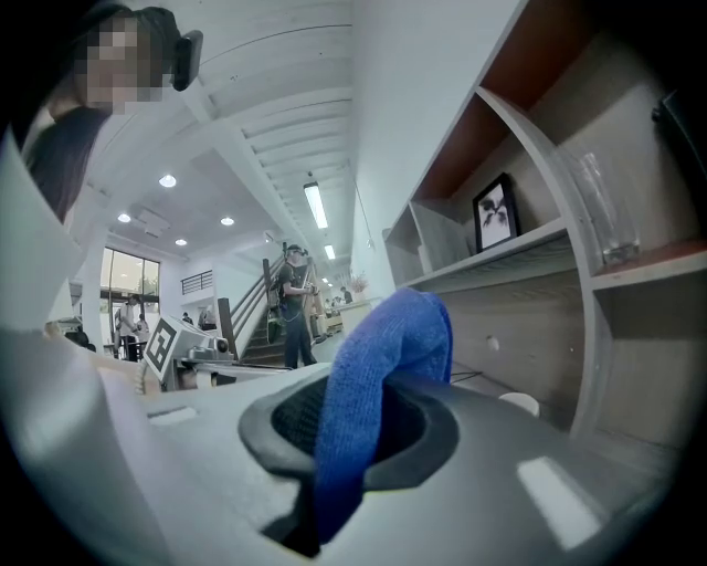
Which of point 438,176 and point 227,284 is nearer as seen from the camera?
point 438,176

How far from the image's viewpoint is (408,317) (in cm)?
9.6

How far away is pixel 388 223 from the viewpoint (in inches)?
45.39

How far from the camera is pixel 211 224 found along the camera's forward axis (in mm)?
2736

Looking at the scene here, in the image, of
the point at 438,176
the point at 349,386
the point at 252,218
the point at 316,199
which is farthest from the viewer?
the point at 252,218

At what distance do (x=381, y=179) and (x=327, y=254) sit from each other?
10.547ft

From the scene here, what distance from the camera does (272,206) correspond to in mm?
2287

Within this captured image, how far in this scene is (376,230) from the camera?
1.539 m

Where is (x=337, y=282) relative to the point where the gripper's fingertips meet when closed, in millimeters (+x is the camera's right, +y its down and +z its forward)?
(-456, -35, 4168)

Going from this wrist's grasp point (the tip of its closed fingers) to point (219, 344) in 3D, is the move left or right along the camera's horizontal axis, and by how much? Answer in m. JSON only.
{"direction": "left", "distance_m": 0.178}

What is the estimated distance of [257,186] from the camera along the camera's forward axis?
180.9 cm

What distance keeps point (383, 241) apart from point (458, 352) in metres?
0.543

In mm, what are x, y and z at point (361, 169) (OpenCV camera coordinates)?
(64, -1135, 1505)

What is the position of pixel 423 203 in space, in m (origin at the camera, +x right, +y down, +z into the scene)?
(0.189, -0.215, 0.419)

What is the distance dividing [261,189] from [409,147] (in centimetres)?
206.3

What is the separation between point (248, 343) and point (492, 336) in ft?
12.486

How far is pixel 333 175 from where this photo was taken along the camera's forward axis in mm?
2233

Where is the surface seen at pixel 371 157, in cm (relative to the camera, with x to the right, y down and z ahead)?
(12.7, -97.1, 112.6)

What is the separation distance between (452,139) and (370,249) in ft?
5.834

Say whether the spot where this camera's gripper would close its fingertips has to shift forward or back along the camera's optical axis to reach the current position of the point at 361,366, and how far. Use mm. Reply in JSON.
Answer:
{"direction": "back", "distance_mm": 32}

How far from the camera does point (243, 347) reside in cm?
280.7

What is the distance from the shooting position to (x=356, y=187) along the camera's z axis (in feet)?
6.465

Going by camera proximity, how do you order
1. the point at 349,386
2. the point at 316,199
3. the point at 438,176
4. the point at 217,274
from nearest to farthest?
the point at 349,386 → the point at 438,176 → the point at 316,199 → the point at 217,274

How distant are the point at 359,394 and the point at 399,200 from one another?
98.1 centimetres

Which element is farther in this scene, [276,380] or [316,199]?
[316,199]

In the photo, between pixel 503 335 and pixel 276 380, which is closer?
pixel 276 380

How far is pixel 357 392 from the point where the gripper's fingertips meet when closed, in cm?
3.9
